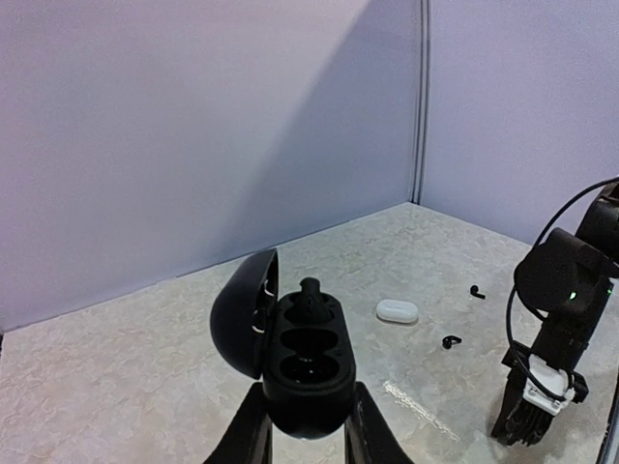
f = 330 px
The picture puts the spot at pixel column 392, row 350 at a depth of 43.1 cm.
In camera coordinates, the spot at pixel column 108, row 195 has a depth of 49.8 cm.
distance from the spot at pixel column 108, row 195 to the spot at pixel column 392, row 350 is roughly 52.0 cm
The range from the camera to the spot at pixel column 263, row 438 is 7.4 cm.
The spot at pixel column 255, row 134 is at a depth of 64.3 cm.
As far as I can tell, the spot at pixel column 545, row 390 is 20.2 cm from the camera.
